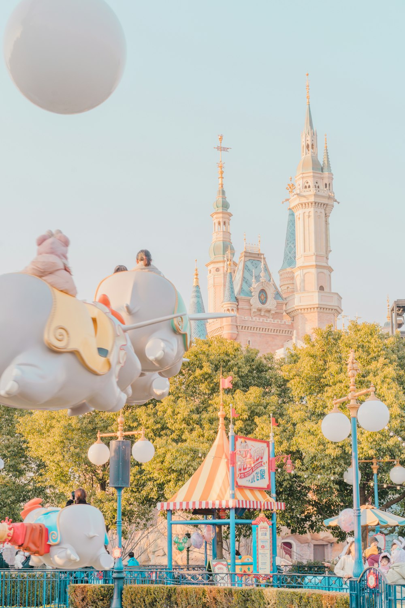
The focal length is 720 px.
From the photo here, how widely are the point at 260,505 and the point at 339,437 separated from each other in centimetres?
661

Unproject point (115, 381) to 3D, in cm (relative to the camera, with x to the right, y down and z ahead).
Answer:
(-46, 41, 378)

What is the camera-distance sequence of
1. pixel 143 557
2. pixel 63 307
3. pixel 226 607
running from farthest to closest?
pixel 143 557 → pixel 226 607 → pixel 63 307

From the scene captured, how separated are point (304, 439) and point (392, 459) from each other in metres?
3.63

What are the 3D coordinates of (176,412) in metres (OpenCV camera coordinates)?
(-1.00, 4.24, 27.94)

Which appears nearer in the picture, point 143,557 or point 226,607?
point 226,607

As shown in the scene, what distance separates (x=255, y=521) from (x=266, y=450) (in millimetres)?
2342

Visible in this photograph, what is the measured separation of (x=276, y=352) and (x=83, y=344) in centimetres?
6032

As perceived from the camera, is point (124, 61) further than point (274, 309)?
No

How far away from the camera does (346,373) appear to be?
25.7m

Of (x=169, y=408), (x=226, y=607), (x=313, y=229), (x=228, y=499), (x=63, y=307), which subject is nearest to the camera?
(x=63, y=307)

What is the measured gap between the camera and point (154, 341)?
4.24m

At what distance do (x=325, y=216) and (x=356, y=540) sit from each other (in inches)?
2506

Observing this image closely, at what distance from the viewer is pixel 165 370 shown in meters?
4.50

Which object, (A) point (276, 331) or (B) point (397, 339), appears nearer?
(B) point (397, 339)

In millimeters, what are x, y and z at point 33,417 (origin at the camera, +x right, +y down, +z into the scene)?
(-7186, 4840, 30516)

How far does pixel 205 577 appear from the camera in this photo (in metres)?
18.1

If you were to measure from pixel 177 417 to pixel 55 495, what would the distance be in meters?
8.68

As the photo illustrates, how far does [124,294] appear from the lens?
4.36 meters

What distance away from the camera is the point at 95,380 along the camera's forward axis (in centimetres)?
364

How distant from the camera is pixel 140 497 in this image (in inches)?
1065

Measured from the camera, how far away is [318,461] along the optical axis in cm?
2352

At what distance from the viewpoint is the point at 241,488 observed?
18.2 metres
